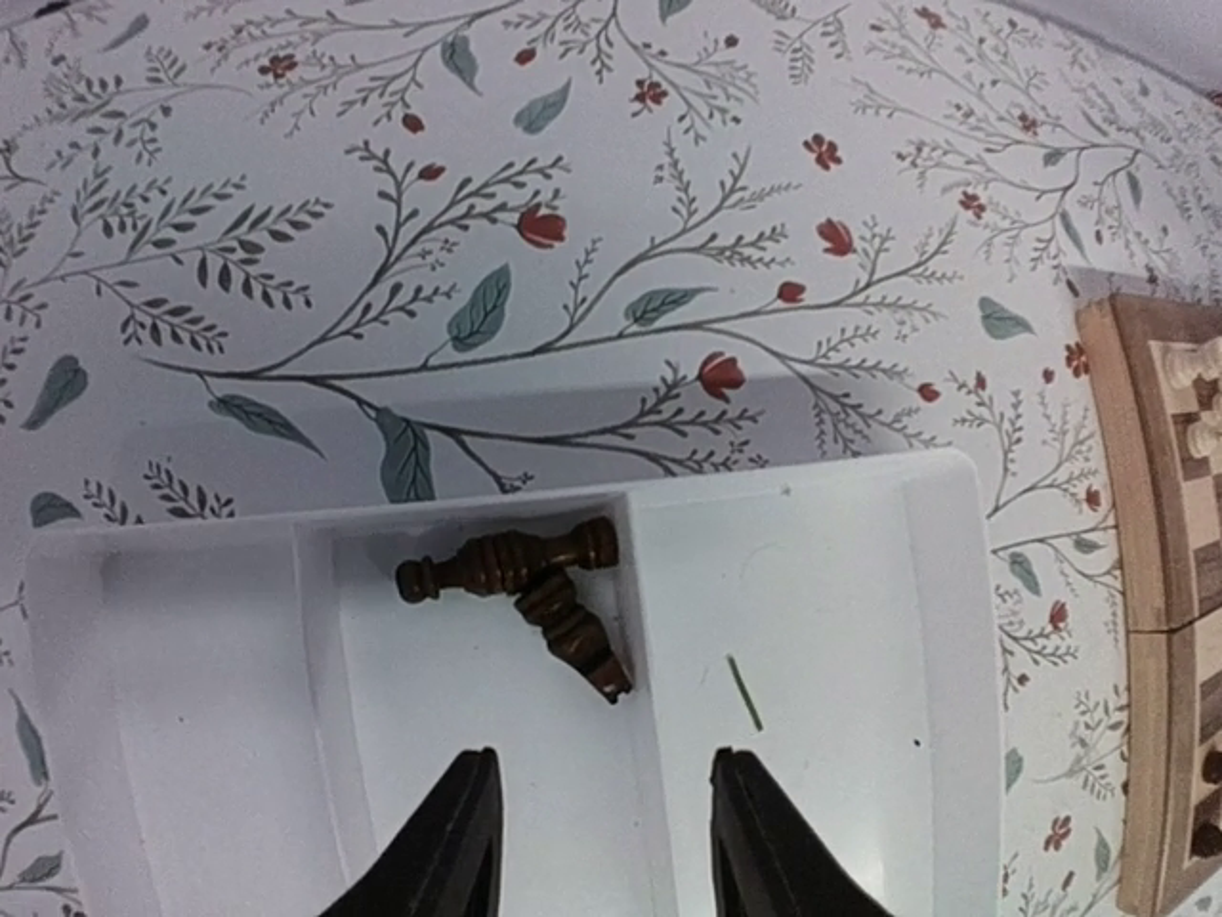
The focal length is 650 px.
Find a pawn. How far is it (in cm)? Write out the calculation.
Location: (575, 635)
Opposite edges: (556, 656), (600, 621)
Apparent span = √((600 − 556)² + (656 − 621)²) = 56 px
True span ≈ 1.5 cm
Distance = focal length × true span / apparent span = 650 × 1.5 / 56 = 17.4 cm
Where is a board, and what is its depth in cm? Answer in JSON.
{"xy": [1165, 488], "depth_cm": 19.7}
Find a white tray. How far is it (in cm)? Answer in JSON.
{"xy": [252, 711], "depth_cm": 15.6}
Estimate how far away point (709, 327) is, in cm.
20.2
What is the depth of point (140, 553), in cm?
15.8
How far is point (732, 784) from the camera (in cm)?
8.4
